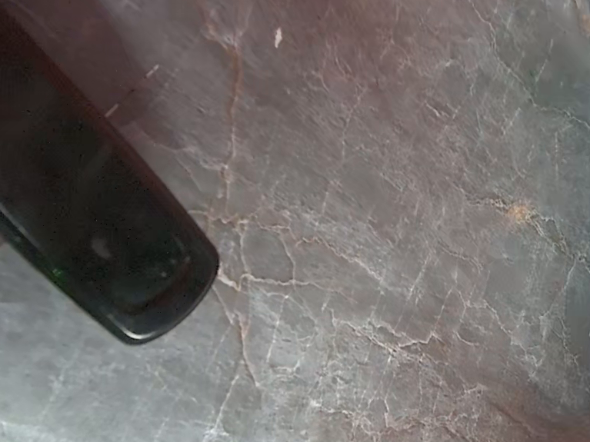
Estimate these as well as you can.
The photo places the point at (397, 350) at a depth of 8.5 in.
Along the camera's viewing axis, the point at (161, 108) is 6.3 in out.
The point at (136, 93) sits 6.2 in from the camera.
Seen from the camera, the point at (522, 273) lies at a depth of 9.8 in.
The distance from the camera to the point at (537, 418) comes out to 10.8 in.
In this photo, of the point at (501, 158) and the point at (92, 36), the more distant one is the point at (501, 158).
